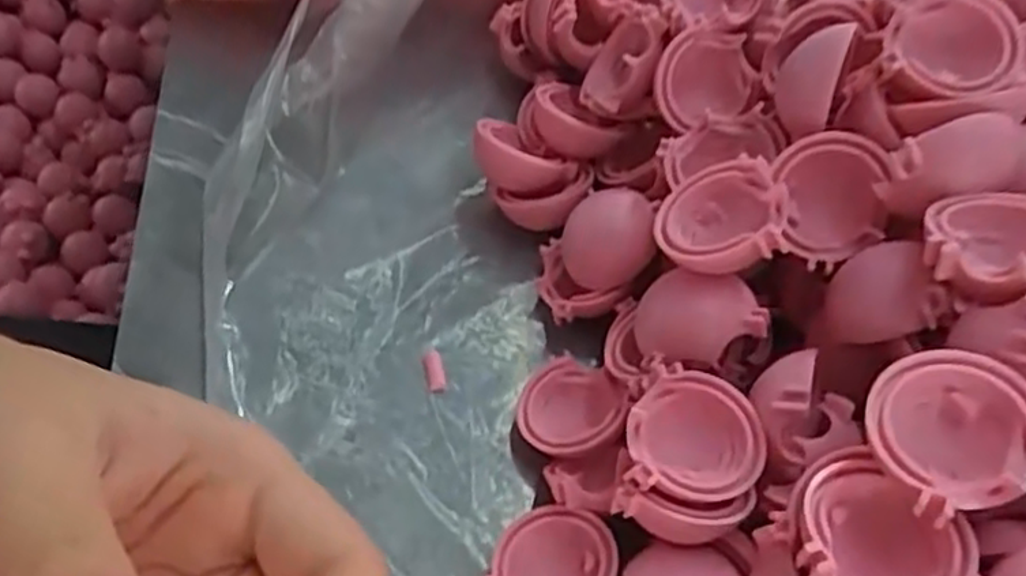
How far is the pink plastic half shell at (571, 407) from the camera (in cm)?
23.4
